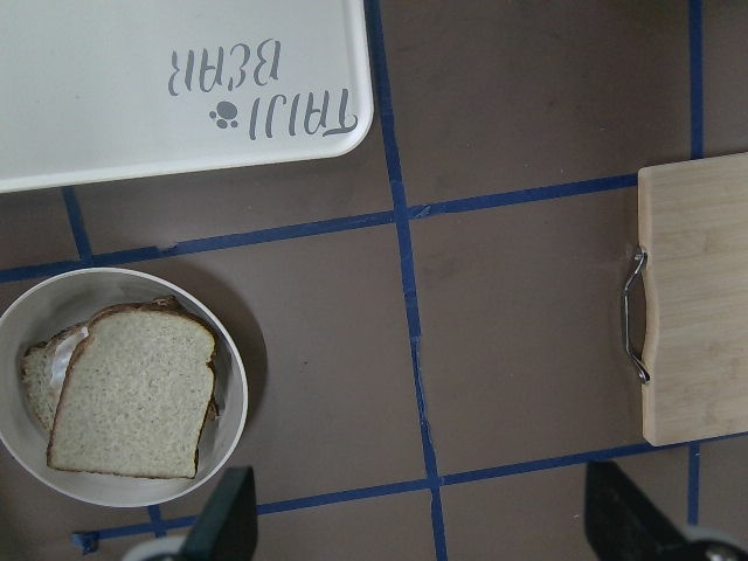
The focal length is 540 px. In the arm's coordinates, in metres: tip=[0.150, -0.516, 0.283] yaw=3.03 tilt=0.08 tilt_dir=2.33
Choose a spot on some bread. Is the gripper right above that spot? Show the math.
Bread: pixel (136, 397)
Going straight down, the gripper lands at: (371, 296)
Error right in the image: about -0.184 m
Error up in the image: about -0.067 m
Image right, in the arm's axes = (cos(yaw), sin(yaw)) = (cos(3.03), sin(3.03)) = (-0.994, 0.111)
Image up, in the arm's axes = (-sin(yaw), cos(yaw)) = (-0.111, -0.994)
Move = error right * image right + error up * image up = -0.184 * (-0.994, 0.111) + (-0.067) * (-0.111, -0.994) = (0.190, 0.046) m
New position = tip + move = (0.150, -0.516) + (0.190, 0.046) = (0.340, -0.470) m
Length of the move = sqrt(0.190^2 + 0.046^2) = 0.195 m
Lined up (within 0.02 m)? 0.195 >= 0.02, so no
